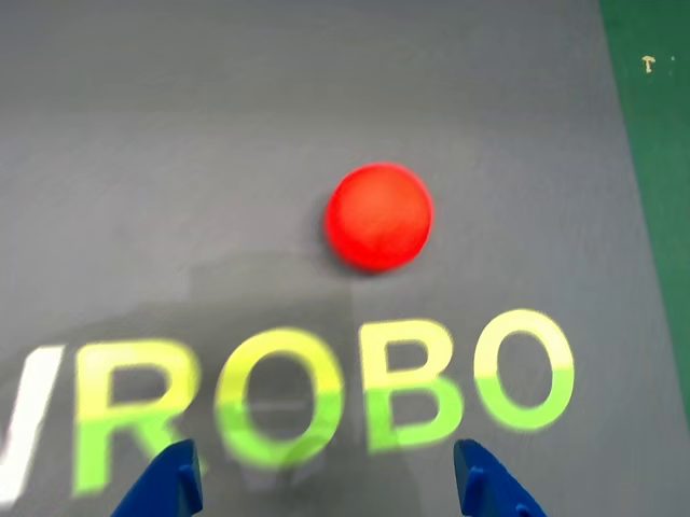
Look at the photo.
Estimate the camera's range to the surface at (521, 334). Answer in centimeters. It's about 16.7 centimeters away.
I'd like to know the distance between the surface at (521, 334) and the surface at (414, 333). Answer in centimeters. Around 5.0 centimeters.
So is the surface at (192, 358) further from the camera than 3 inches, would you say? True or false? true
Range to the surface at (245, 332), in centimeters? Roughly 14.0 centimeters from the viewpoint.
